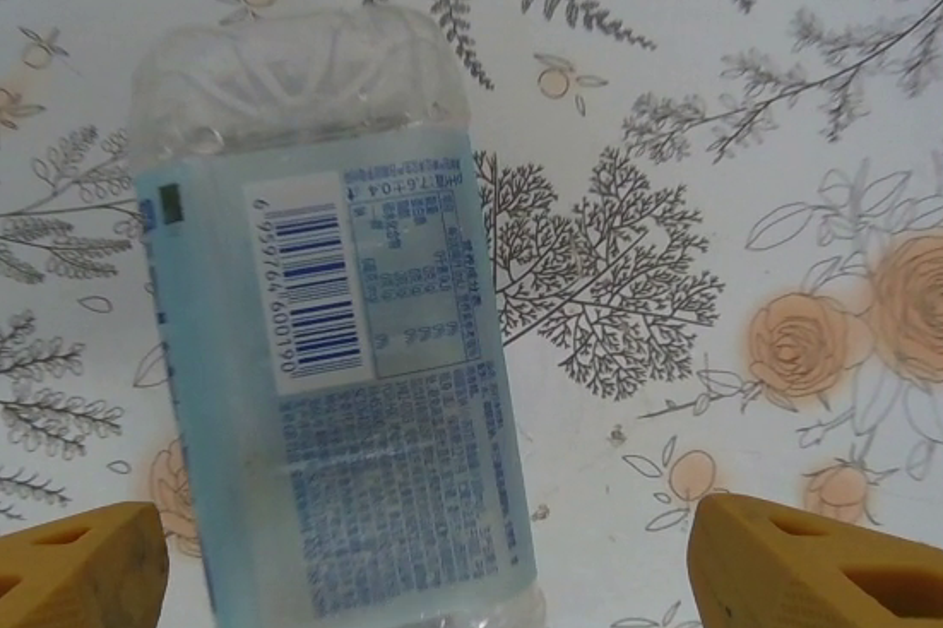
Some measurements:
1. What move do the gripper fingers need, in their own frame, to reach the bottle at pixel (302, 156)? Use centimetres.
1.9 to the left, 4.4 up, 3.2 forward
